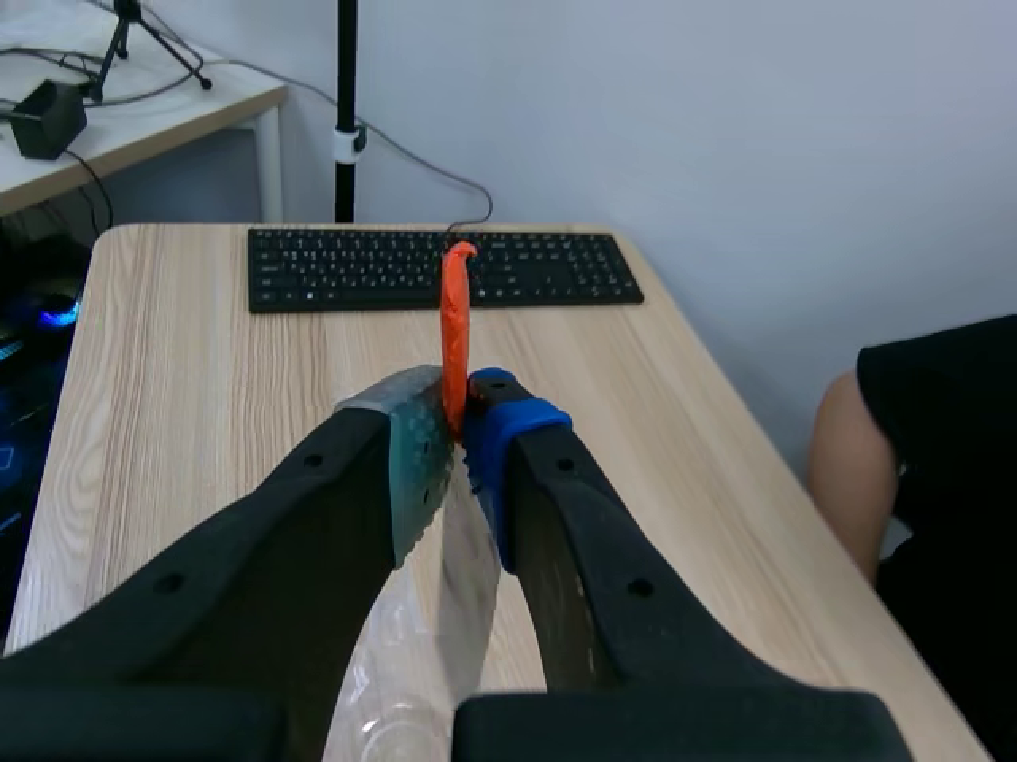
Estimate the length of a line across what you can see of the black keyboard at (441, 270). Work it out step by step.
Physical size ≈ 40.5 cm
Opposite edges: (248, 270), (630, 270)
Apparent size = 630 − 248 = 382 px
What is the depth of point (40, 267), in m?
0.885
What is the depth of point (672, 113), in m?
0.695
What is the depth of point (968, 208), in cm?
62.7
